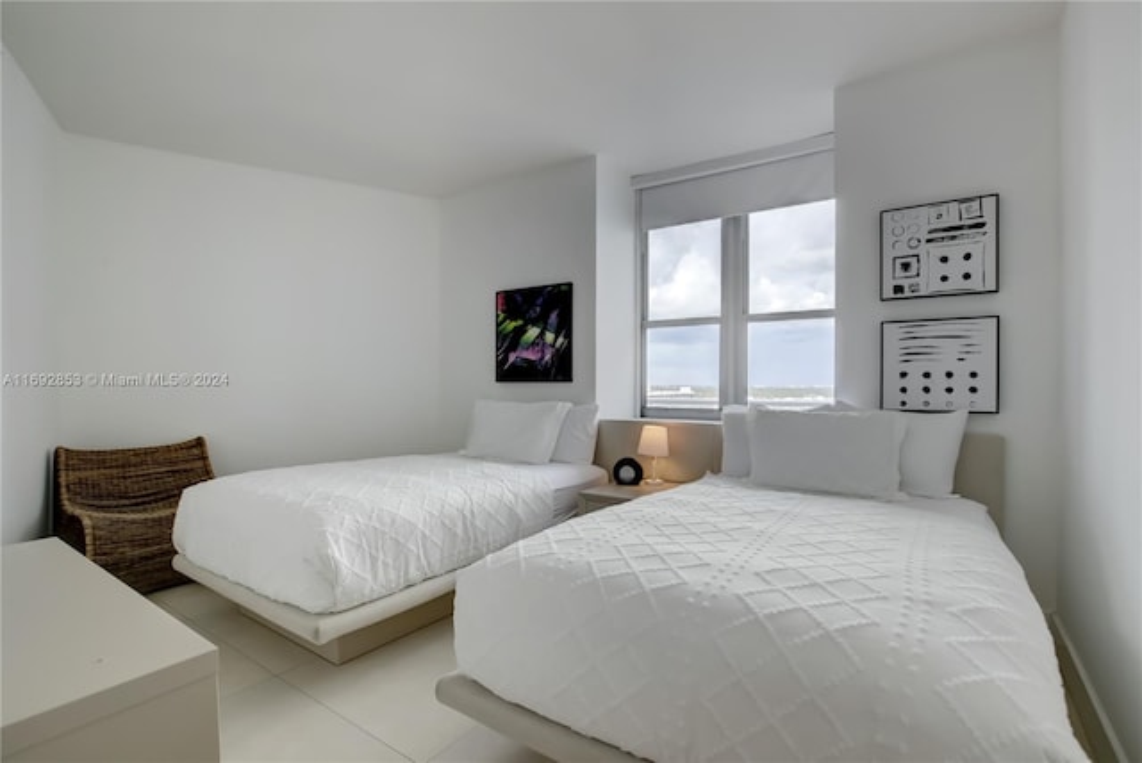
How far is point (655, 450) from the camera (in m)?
3.516
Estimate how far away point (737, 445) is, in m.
2.994
